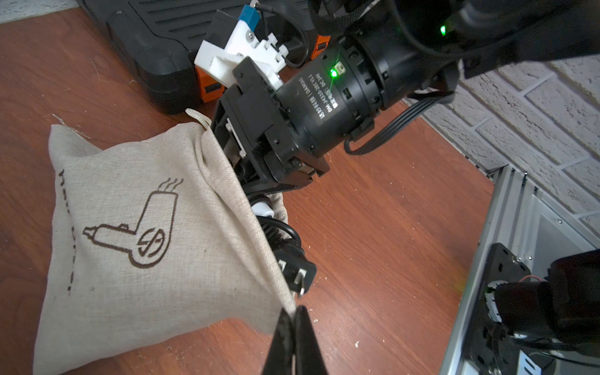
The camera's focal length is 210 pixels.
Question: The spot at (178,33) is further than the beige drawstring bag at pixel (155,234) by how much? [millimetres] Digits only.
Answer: 109

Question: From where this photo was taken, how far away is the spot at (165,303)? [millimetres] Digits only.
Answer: 135

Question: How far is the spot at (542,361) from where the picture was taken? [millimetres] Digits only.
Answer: 291

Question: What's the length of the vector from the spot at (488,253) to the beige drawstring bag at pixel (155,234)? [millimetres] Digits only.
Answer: 481

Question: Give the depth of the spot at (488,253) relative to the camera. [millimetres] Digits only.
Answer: 358

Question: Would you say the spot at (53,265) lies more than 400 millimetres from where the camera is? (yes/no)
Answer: no

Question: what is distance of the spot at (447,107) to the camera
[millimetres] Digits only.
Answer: 499

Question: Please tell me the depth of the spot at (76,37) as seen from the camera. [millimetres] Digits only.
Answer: 303

